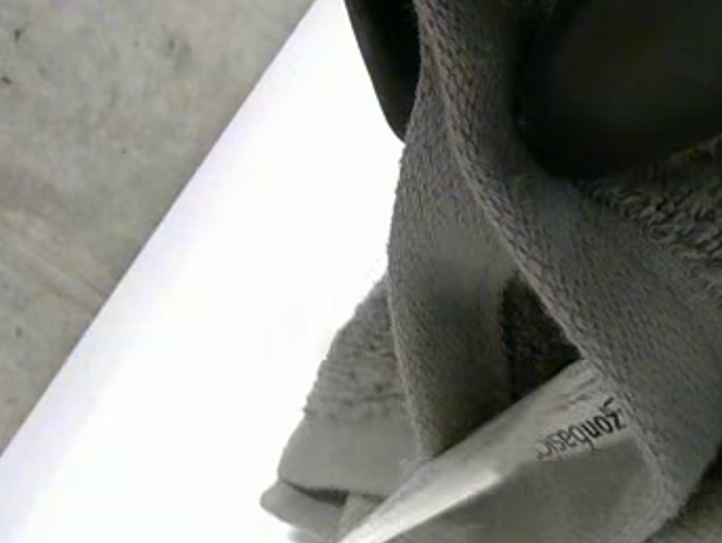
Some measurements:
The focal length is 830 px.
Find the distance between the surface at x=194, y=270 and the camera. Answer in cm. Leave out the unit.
52
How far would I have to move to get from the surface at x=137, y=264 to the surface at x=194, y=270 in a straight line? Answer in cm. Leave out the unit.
15
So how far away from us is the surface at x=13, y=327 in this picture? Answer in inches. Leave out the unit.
25
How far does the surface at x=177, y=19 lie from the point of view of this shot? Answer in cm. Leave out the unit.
72
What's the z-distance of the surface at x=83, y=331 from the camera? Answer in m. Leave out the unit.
0.65
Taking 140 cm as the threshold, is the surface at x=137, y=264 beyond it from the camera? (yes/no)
no
